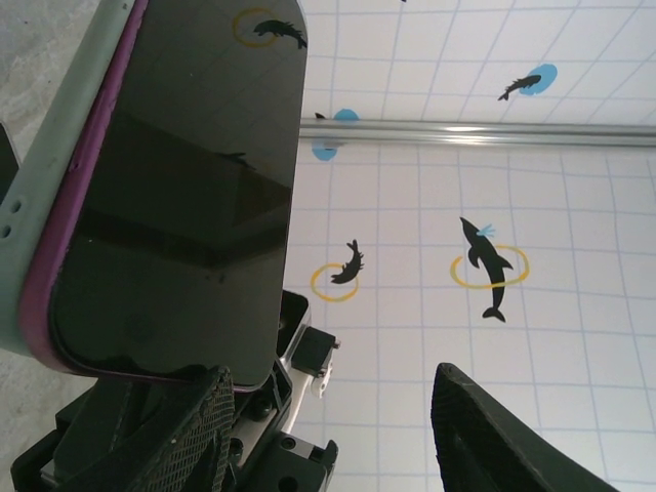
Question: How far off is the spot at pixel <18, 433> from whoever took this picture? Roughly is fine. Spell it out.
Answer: three hundred seventy-four millimetres

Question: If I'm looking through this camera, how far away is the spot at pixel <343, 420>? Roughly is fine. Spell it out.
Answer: six hundred fourteen millimetres

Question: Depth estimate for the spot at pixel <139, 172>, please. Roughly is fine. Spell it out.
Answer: eighty-six millimetres

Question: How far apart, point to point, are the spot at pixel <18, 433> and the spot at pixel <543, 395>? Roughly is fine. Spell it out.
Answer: six hundred seventy-nine millimetres

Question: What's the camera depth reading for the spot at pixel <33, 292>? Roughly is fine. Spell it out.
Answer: sixty-six millimetres

